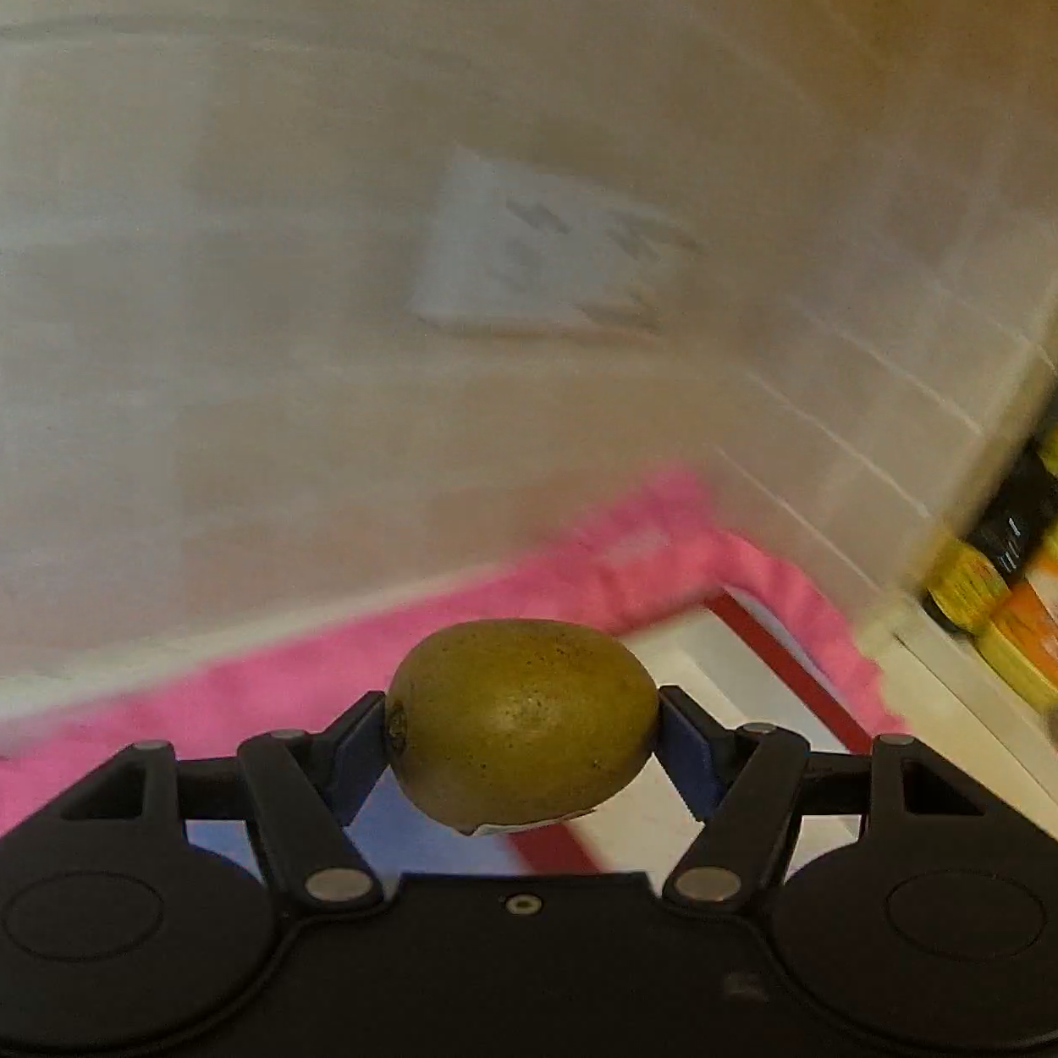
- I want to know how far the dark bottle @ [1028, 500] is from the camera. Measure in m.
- 0.519 m
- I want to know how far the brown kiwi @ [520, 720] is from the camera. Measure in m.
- 0.120 m
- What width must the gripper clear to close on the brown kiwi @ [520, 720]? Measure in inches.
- 2.3 in
